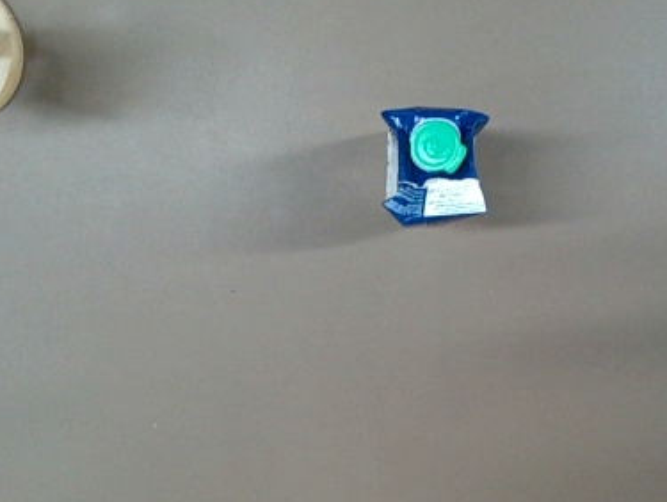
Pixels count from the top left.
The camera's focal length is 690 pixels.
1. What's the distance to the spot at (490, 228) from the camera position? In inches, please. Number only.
24.4
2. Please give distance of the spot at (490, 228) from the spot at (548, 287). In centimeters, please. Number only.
7.7
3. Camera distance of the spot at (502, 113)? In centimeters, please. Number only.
60.8
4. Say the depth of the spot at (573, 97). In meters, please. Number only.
0.600
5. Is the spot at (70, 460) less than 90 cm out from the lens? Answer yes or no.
yes
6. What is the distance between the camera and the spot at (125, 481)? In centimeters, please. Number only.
68.5
